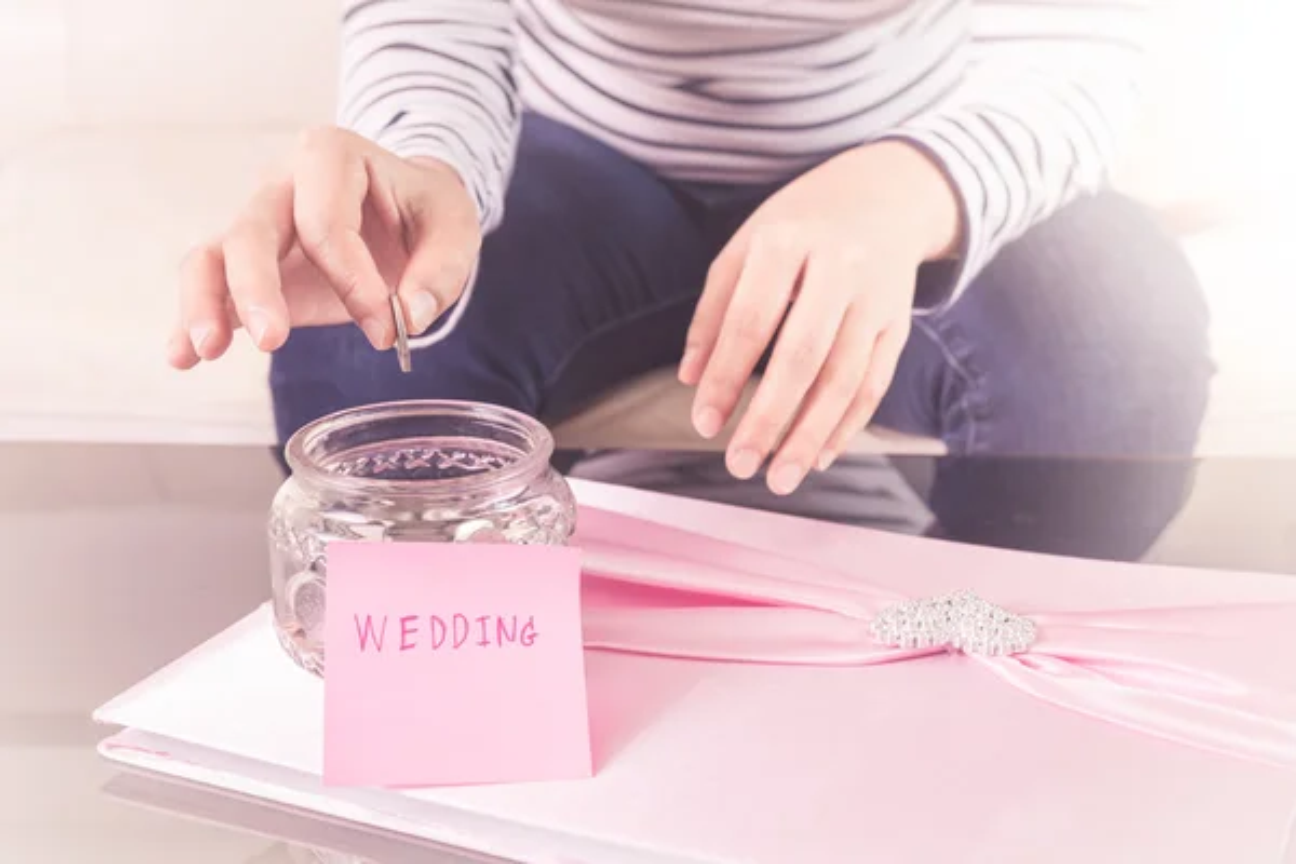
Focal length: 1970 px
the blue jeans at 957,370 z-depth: 33.3 in
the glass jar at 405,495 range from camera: 23.5 in
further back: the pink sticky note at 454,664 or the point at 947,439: the point at 947,439
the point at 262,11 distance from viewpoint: 31.5 in
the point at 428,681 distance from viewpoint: 22.6 in
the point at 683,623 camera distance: 25.0 in
